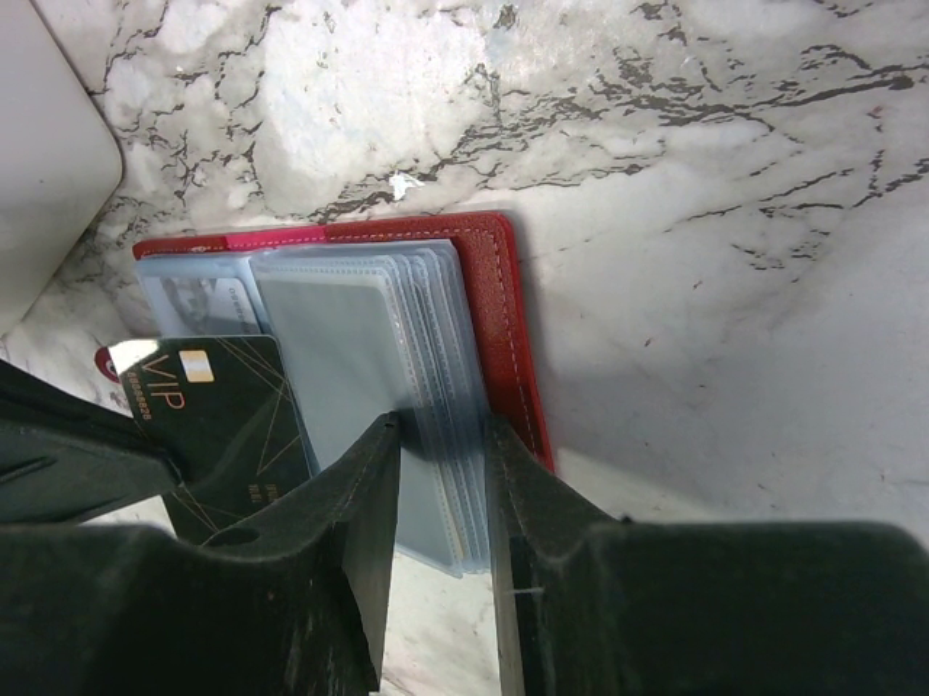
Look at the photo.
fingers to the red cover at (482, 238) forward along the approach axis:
21 mm
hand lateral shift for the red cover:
right by 9 mm
